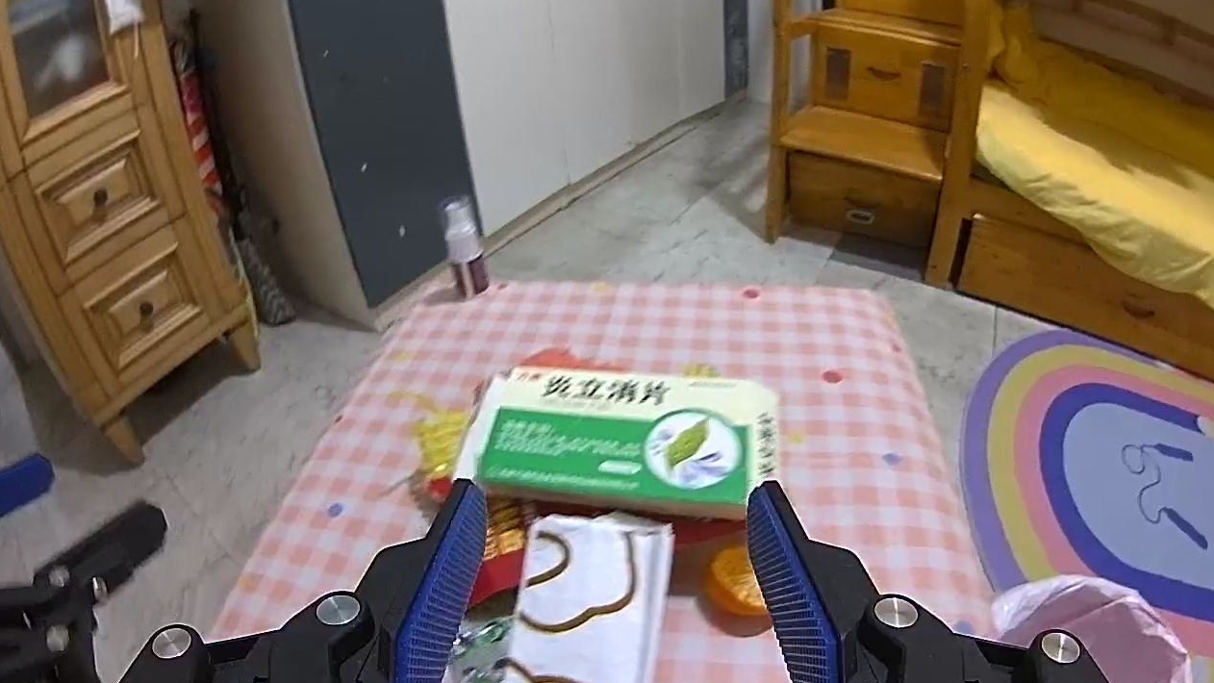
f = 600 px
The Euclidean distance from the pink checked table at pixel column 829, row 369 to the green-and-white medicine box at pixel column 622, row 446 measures 22.1 cm.
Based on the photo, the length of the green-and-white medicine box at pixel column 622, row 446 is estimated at 16.4 cm.
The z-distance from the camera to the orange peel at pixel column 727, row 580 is 27.8 cm.
